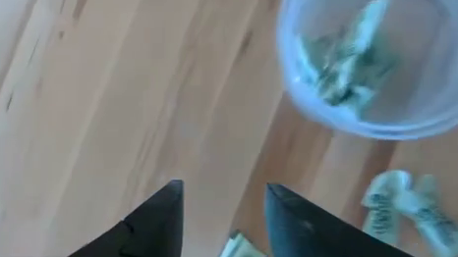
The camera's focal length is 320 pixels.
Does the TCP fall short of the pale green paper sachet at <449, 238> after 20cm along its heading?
no
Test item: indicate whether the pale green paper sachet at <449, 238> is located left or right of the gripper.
right
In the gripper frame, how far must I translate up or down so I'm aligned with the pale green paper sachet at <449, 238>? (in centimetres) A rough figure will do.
8 down
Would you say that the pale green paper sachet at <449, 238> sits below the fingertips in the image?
yes
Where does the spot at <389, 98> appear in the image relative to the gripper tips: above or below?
above
